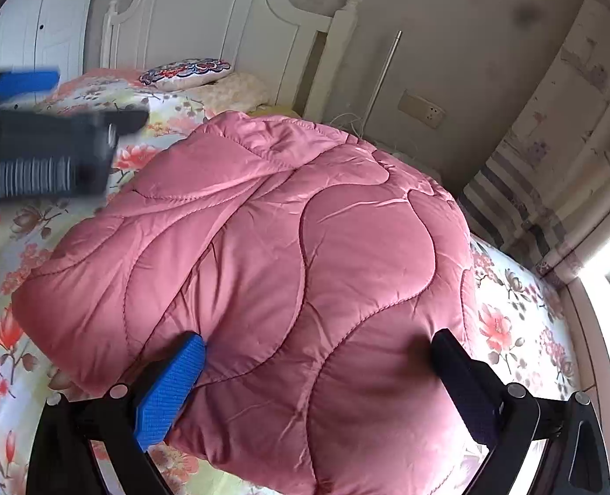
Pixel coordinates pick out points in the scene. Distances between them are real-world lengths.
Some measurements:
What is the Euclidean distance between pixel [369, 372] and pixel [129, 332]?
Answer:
Approximately 0.105 m.
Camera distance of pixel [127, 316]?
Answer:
Looks like 0.099 m.
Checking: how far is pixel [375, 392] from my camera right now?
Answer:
Pixel [375, 392] sits about 0.097 m away.
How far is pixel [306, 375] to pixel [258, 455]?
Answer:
About 0.039 m.
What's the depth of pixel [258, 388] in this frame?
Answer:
Pixel [258, 388] sits about 0.098 m away.
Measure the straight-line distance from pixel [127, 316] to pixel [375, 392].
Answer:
Around 0.111 m, point to point.
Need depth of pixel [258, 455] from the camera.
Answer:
Close to 0.080 m.
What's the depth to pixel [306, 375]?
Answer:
About 0.100 m.
